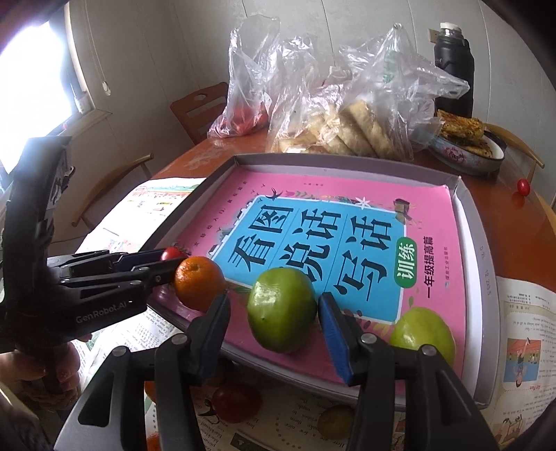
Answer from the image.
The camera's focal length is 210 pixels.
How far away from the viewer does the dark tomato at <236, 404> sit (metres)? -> 0.10 metres
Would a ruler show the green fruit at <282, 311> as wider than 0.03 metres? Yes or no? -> Yes
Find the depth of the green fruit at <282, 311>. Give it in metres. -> 0.11 metres
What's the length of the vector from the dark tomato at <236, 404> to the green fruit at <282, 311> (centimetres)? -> 6 centimetres
